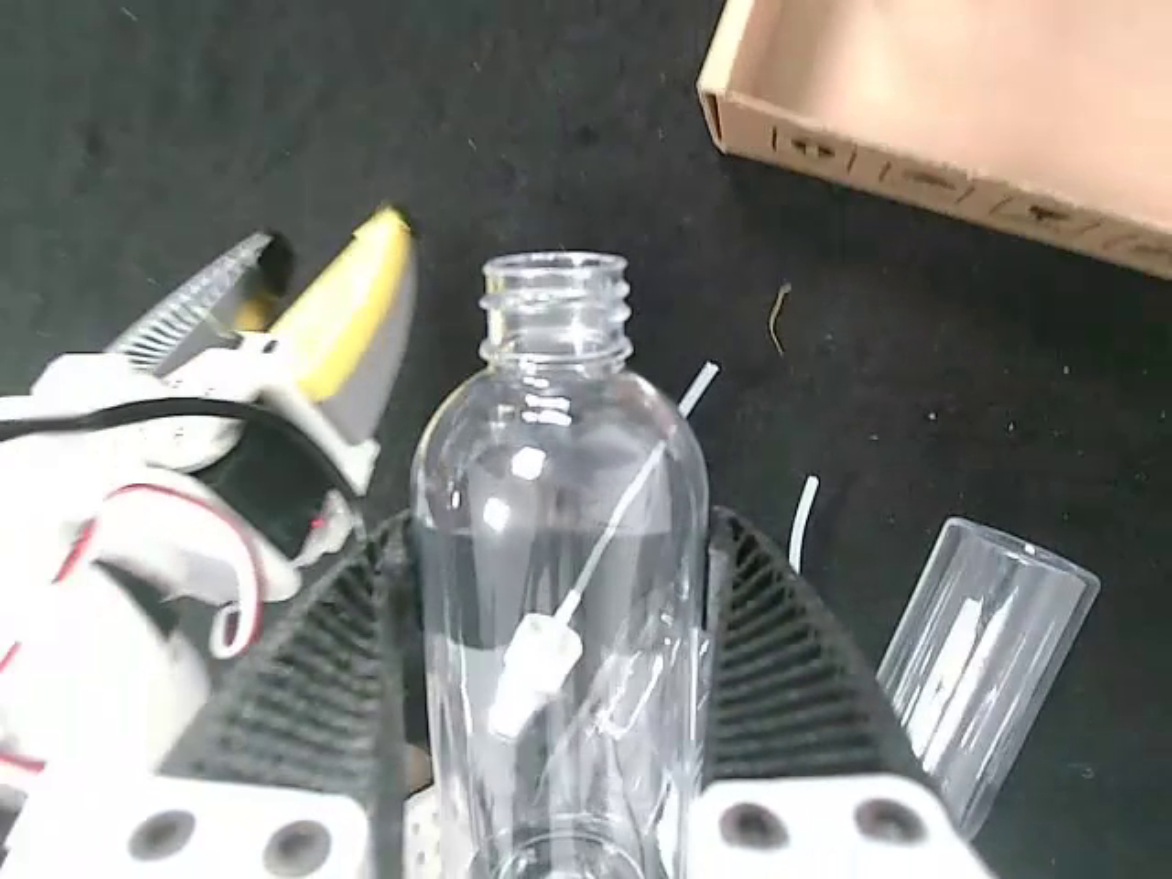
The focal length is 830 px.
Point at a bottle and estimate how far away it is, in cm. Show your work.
Location: (559, 480)
Opposite edges: (420, 565), (704, 565)
Size in the image = 704 - 420 = 284 px
Actual size ≈ 4.2 cm
Distance = focal length · actual size / size in the image = 830 · 4.2 / 284 = 12.3 cm
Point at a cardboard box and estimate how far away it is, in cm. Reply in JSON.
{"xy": [1015, 118], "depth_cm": 24.8}
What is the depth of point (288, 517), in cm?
18.5
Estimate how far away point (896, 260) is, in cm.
25.8
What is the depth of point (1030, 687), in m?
0.254
